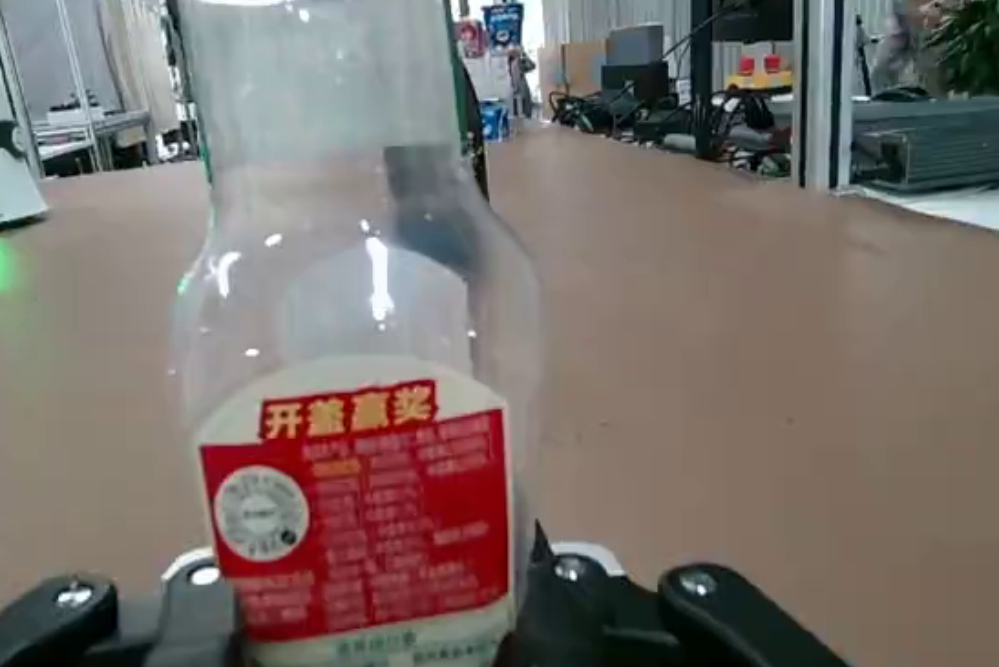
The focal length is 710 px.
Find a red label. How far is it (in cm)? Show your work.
Location: (358, 521)
Edge pixels: (215, 529), (506, 489)
Size in the image = √((506 - 215)² + (529 - 489)²) = 294 px
Real size ≈ 4.0 cm
Distance from the camera = focal length · real size / size in the image = 710 · 4.0 / 294 = 9.7 cm
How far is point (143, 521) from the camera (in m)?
0.29
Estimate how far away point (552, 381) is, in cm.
37.3
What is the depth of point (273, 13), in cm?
9.7
